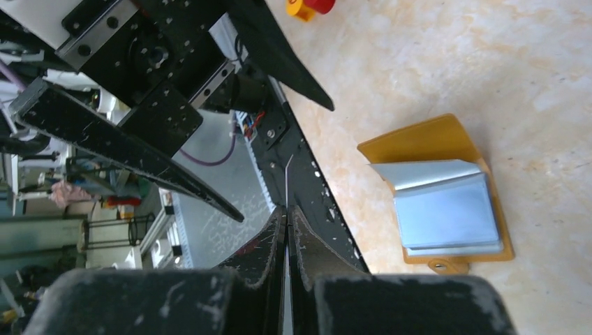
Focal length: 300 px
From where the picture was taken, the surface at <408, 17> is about 351 mm away.
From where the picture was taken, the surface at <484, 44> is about 291 mm away.
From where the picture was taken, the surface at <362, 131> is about 393 mm away.
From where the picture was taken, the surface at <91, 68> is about 158 mm away.
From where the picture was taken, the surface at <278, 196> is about 506 mm away.
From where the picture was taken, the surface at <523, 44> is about 268 mm away.
